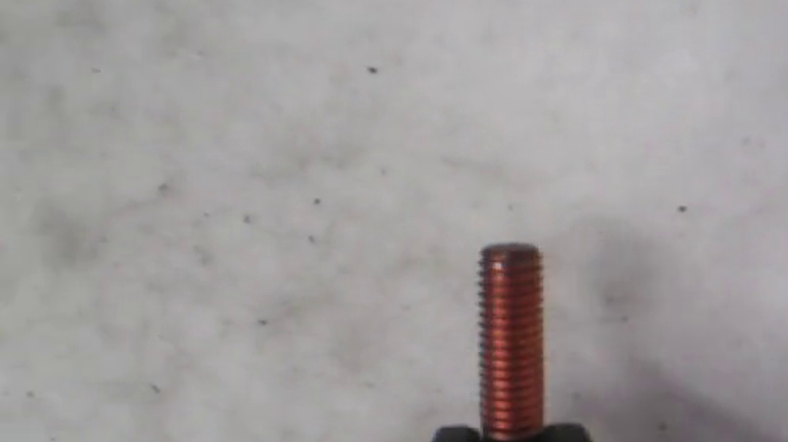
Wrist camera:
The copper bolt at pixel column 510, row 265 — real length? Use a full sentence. The maximum extent of the copper bolt at pixel column 510, row 265 is roughly 2.7 centimetres.
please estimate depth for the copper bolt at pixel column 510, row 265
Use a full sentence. Along the camera's viewing axis, the copper bolt at pixel column 510, row 265 is 10.4 centimetres out.
